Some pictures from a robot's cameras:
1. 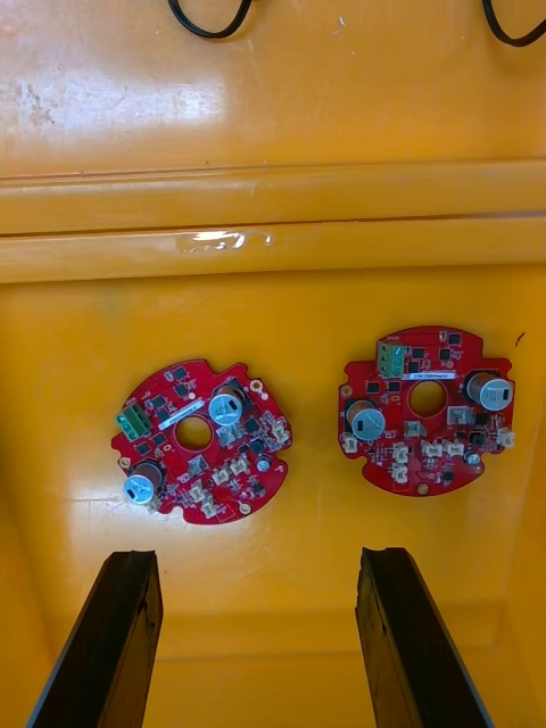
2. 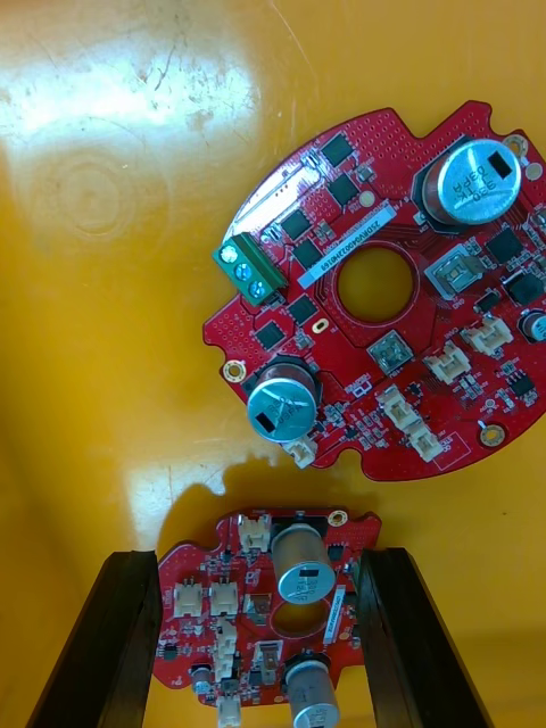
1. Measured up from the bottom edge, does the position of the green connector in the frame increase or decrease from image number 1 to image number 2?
increase
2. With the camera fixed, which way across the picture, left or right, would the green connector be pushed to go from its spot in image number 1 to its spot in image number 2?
right
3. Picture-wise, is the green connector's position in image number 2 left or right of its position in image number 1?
right
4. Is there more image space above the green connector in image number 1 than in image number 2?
yes
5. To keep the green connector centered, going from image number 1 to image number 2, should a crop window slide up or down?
up
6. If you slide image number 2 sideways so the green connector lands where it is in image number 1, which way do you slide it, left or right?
left
